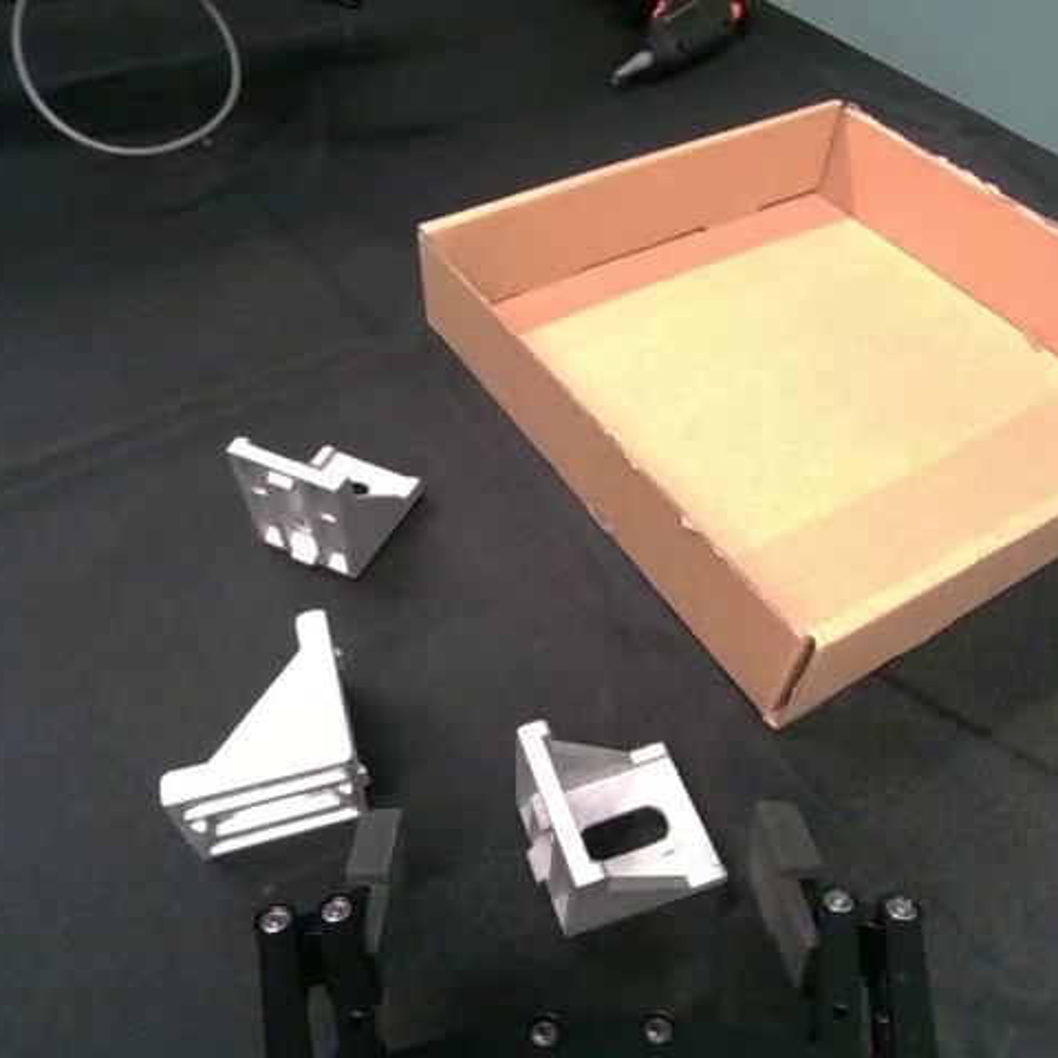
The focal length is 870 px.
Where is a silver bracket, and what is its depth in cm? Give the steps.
Pixel: (664, 876)
Edge pixels: (582, 746), (643, 911)
Size in pixels = √((643 − 582)² + (911 − 746)²) = 176 px
True size ≈ 3.8 cm
Distance from the camera = focal length × true size ÷ size in pixels = 870 × 3.8 ÷ 176 = 18.8 cm
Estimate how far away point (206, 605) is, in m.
0.25
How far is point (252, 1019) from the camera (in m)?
0.18
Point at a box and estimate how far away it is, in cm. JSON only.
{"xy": [847, 391], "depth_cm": 30.7}
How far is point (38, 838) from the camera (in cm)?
20.6
